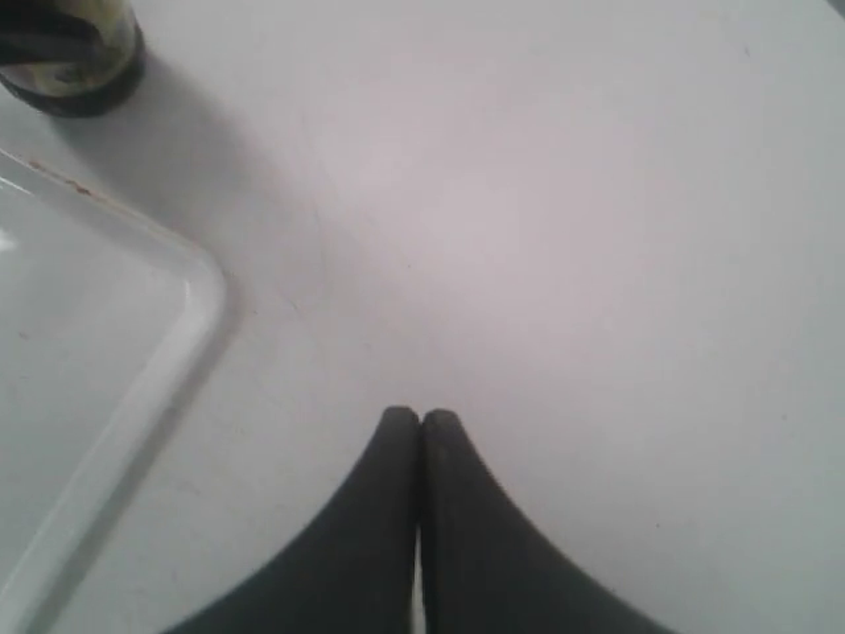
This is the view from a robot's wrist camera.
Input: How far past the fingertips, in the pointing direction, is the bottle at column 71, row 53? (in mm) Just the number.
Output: 146
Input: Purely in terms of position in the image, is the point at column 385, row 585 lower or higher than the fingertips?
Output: lower
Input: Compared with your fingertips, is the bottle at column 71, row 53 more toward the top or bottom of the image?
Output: top
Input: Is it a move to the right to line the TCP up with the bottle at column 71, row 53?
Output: no
